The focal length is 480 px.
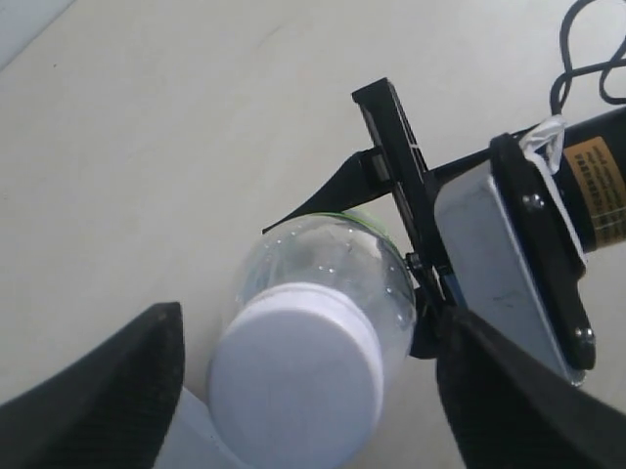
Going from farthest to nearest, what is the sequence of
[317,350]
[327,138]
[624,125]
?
[327,138], [624,125], [317,350]

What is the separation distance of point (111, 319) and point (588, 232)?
0.28m

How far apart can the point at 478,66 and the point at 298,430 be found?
1.093 ft

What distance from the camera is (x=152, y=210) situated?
339 millimetres

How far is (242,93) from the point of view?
36.2 cm

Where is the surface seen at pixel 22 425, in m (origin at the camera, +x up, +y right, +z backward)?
(-0.029, -0.040, -0.067)

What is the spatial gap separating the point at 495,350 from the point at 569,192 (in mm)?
129

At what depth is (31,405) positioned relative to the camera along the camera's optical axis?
7.3 centimetres

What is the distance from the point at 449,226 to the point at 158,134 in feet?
0.84

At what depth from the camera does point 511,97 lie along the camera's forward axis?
0.36m

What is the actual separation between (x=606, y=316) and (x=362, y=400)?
28.5 centimetres

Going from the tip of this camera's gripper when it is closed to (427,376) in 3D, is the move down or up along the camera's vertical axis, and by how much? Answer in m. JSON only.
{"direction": "down", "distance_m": 0.073}

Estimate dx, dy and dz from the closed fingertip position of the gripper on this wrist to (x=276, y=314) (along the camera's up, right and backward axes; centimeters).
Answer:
(1.0, -0.9, 1.8)

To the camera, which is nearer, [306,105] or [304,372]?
[304,372]

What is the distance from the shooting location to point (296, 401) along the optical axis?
0.332 ft

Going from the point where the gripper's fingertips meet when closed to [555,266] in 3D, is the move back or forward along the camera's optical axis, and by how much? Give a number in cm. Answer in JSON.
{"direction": "forward", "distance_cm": 3.3}

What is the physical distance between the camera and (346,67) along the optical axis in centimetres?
36.7

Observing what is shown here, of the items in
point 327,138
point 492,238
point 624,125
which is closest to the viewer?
point 492,238

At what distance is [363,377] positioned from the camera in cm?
10.0

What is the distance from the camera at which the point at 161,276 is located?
0.33 m

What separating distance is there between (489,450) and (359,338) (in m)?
0.03

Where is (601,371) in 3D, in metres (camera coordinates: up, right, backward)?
(-0.101, 0.184, -0.308)

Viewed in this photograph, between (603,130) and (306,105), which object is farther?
(306,105)

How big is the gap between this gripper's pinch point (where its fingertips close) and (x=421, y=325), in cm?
11.8

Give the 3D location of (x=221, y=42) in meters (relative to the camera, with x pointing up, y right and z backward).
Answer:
(0.131, -0.069, -0.374)

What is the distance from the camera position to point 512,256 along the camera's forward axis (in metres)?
0.15

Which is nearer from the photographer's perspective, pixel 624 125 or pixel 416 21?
pixel 624 125
